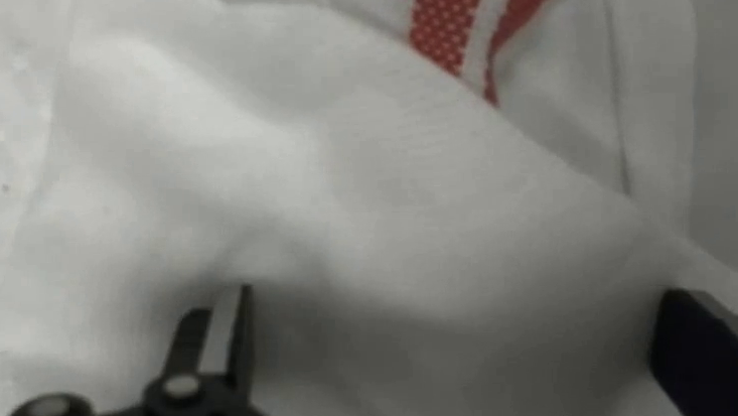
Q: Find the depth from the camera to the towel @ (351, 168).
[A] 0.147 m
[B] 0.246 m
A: A
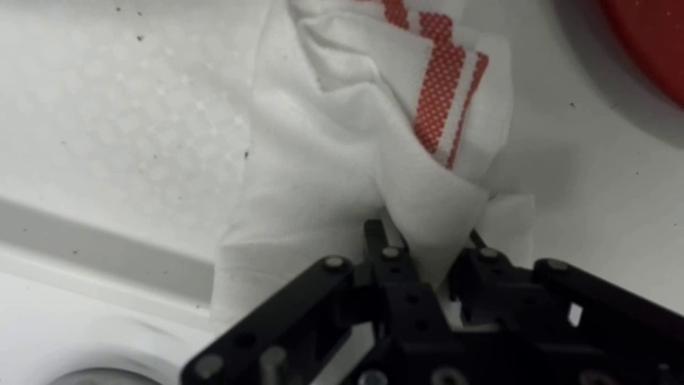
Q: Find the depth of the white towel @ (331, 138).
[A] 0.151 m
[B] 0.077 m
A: A
